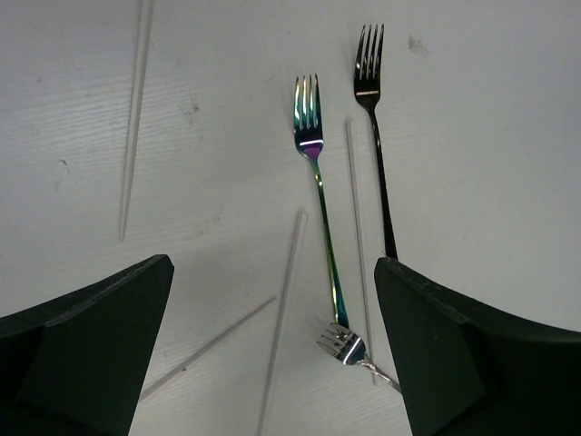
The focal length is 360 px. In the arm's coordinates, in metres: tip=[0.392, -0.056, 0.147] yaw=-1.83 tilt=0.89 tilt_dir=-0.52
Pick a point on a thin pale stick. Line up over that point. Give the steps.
Thin pale stick: at (301, 220)
Going straight down, the gripper lands at: (230, 241)
Gap right in the image ≈ 0.057 m
Gap up in the image ≈ 0.016 m
Image right, in the arm's axes = (cos(yaw), sin(yaw)) = (cos(-1.83), sin(-1.83)) = (-0.256, -0.967)
Image up, in the arm's axes = (-sin(yaw), cos(yaw)) = (0.967, -0.256)
Move = gap right · image right + gap up · image up = 0.057 · (-0.256, -0.967) + 0.016 · (0.967, -0.256) = (0.001, -0.059) m
Target = tip + move = (0.392, -0.056) + (0.001, -0.059) = (0.393, -0.115) m
Distance to move = √(0.001² + (-0.059)²) = 0.059 m
Lined up before moving (within 0.02 m)? 0.059 ≥ 0.02, so no
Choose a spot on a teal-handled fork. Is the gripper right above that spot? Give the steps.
Teal-handled fork: at (307, 99)
Going straight down, the gripper lands at: (230, 241)
Gap right in the image ≈ 0.059 m
Gap up in the image ≈ 0.110 m
Image right, in the arm's axes = (cos(yaw), sin(yaw)) = (cos(-1.83), sin(-1.83)) = (-0.256, -0.967)
Image up, in the arm's axes = (-sin(yaw), cos(yaw)) = (0.967, -0.256)
Move = gap right · image right + gap up · image up = 0.059 · (-0.256, -0.967) + 0.110 · (0.967, -0.256) = (0.091, -0.085) m
Target = tip + move = (0.392, -0.056) + (0.091, -0.085) = (0.483, -0.141) m
Distance to move = √(0.091² + (-0.085)²) = 0.125 m
Lined up (within 0.02 m)? 0.125 ≥ 0.02, so no
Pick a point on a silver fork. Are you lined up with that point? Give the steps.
Silver fork: at (339, 341)
Going straight down, the gripper lands at: (230, 241)
Gap right in the image ≈ 0.092 m
Gap up in the image ≈ -0.087 m
Image right, in the arm's axes = (cos(yaw), sin(yaw)) = (cos(-1.83), sin(-1.83)) = (-0.256, -0.967)
Image up, in the arm's axes = (-sin(yaw), cos(yaw)) = (0.967, -0.256)
Move = gap right · image right + gap up · image up = 0.092 · (-0.256, -0.967) + (-0.087) · (0.967, -0.256) = (-0.108, -0.067) m
Target = tip + move = (0.392, -0.056) + (-0.108, -0.067) = (0.284, -0.123) m
Distance to move = √((-0.108)² + (-0.067)²) = 0.127 m
Lined up (within 0.02 m)? 0.127 ≥ 0.02, so no
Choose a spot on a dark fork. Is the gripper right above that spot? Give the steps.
Dark fork: at (368, 63)
Going straight down, the gripper lands at: (230, 241)
Gap right in the image ≈ 0.108 m
Gap up in the image ≈ 0.142 m
Image right, in the arm's axes = (cos(yaw), sin(yaw)) = (cos(-1.83), sin(-1.83)) = (-0.256, -0.967)
Image up, in the arm's axes = (-sin(yaw), cos(yaw)) = (0.967, -0.256)
Move = gap right · image right + gap up · image up = 0.108 · (-0.256, -0.967) + 0.142 · (0.967, -0.256) = (0.110, -0.141) m
Target = tip + move = (0.392, -0.056) + (0.110, -0.141) = (0.502, -0.197) m
Distance to move = √(0.110² + (-0.141)²) = 0.179 m
Lined up (within 0.02 m)? 0.179 ≥ 0.02, so no
